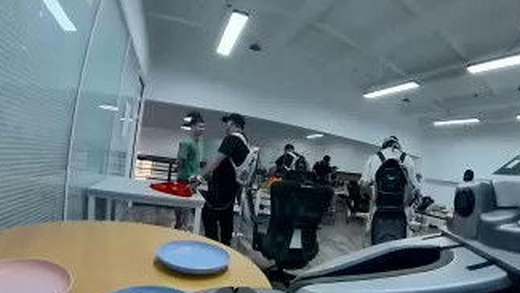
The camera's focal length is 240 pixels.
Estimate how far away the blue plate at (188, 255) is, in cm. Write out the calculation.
Physical size ~ 25.4 cm
Edges: (157, 252), (228, 262)
Size in pixels = sqrt((228 - 157)**2 + (262 - 252)**2) = 72 px
Distance from the camera = focal length * physical size / size in pixels = 240 * 25.4 / 72 = 84.7 cm
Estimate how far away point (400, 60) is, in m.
4.565
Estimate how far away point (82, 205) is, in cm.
182.1
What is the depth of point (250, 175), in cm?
267.7
